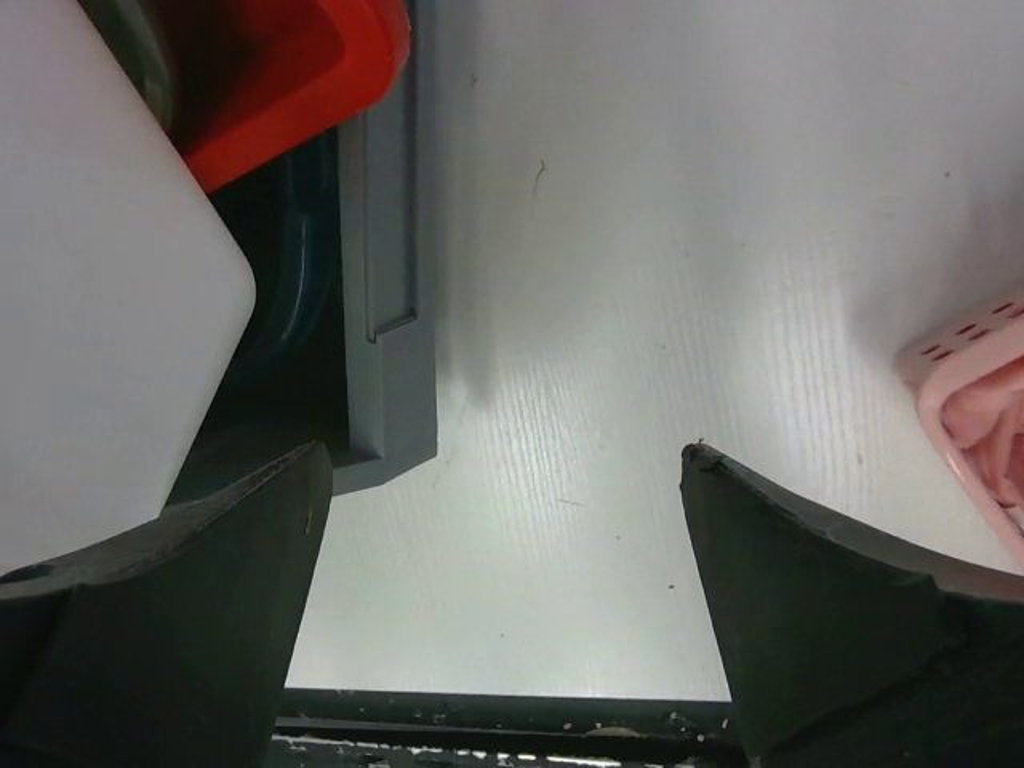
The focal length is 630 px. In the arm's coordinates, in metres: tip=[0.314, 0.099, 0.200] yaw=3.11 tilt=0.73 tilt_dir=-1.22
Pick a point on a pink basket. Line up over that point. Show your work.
Pink basket: pixel (962, 352)
Spot straight below the gripper: (622, 343)
Offset right in the picture ≈ 0.128 m
Offset up in the picture ≈ 0.014 m
Picture right, in the arm's axes = (cos(yaw), sin(yaw)) = (cos(3.11), sin(3.11)) = (-1.000, 0.032)
Picture up, in the arm's axes = (-sin(yaw), cos(yaw)) = (-0.032, -1.000)
Move = offset right · picture right + offset up · picture up = 0.128 · (-1.000, 0.032) + 0.014 · (-0.032, -1.000) = (-0.128, -0.010) m
Target = tip + move = (0.314, 0.099) + (-0.128, -0.010) = (0.186, 0.089) m
Distance to move = √((-0.128)² + (-0.010)²) = 0.128 m
Lined up already (within 0.02 m)? 0.128 ≥ 0.02, so no
